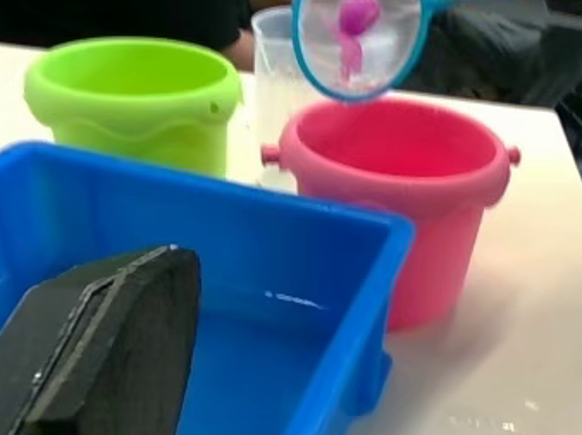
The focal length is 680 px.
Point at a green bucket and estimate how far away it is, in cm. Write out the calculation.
Position in the image: (152, 100)
Opposite edges: (28, 73), (229, 116)
Apparent size = √((229 - 28)² + (116 - 73)²) = 206 px
Physical size ≈ 10.7 cm
Distance = focal length × physical size / apparent size = 680 × 10.7 / 206 = 35.3 cm
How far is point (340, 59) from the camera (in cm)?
35.2
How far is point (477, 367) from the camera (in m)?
0.330
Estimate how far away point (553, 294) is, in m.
0.389
